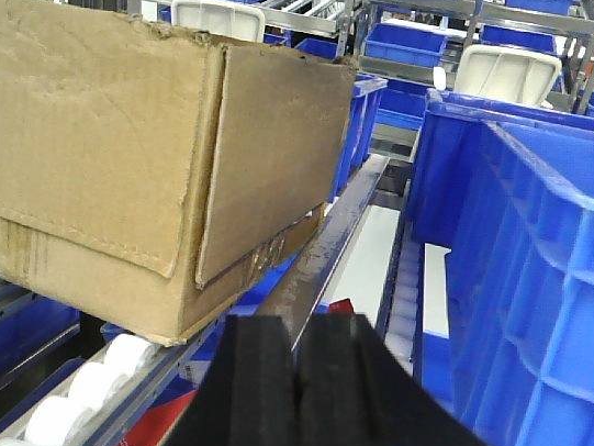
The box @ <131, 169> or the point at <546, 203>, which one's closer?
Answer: point at <546, 203>
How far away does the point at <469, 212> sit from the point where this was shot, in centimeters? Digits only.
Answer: 56.0
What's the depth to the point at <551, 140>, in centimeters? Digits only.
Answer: 58.2
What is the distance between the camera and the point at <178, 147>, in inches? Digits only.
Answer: 12.4
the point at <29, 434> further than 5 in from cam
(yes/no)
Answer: yes
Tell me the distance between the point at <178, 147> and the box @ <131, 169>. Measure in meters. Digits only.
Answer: 0.036
